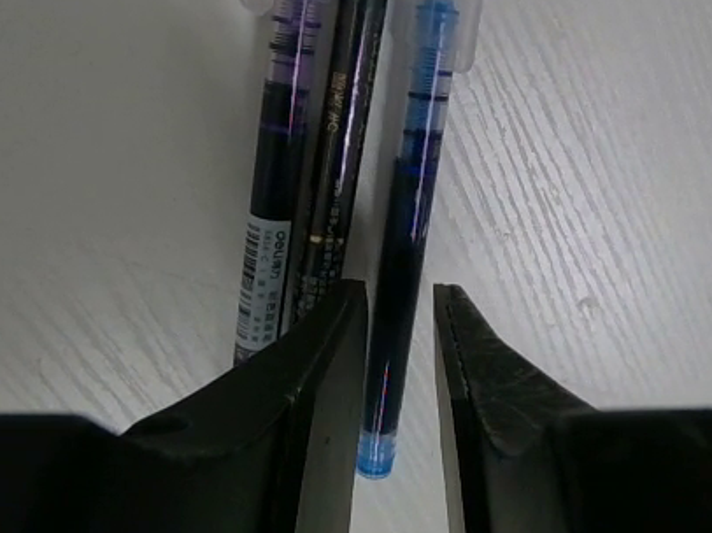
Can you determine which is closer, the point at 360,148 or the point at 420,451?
the point at 360,148

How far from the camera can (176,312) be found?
0.16 m

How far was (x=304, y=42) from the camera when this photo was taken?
13.5 centimetres

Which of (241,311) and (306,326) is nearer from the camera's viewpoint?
(306,326)

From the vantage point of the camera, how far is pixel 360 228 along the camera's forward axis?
0.15 m

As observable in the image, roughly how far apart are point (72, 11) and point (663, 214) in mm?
139

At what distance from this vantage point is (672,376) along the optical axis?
0.598 ft

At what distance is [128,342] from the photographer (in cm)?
15.8

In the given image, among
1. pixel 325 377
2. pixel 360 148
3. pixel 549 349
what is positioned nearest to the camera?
pixel 325 377

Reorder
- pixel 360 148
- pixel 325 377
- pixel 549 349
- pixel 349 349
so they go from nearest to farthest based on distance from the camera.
pixel 325 377 → pixel 349 349 → pixel 360 148 → pixel 549 349

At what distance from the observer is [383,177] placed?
0.15 metres

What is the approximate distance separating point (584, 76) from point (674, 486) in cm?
13.4

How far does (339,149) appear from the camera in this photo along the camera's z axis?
0.14 meters

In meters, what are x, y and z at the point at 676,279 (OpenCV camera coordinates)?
(0.083, 0.004, 0.171)

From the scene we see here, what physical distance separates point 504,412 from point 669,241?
4.38 inches

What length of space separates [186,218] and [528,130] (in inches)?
3.06

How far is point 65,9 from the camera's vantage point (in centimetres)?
13.2

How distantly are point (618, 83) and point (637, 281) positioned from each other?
0.05m

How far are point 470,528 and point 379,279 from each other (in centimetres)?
10.3

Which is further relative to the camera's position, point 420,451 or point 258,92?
point 420,451

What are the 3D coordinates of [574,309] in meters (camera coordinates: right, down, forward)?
(0.055, 0.011, 0.170)

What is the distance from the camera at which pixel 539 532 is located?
0.04 meters

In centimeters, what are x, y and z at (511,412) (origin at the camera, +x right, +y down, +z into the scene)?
(1.8, 1.7, 7.8)
